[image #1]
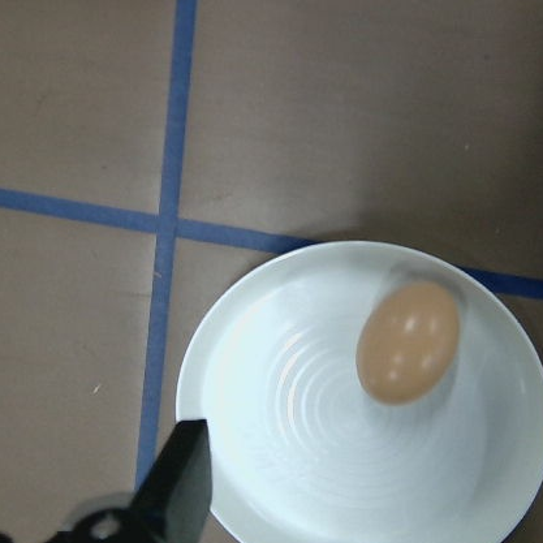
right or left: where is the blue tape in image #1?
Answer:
left
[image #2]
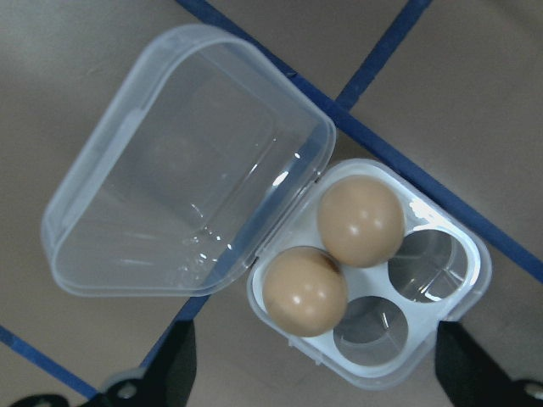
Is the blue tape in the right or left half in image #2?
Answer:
left
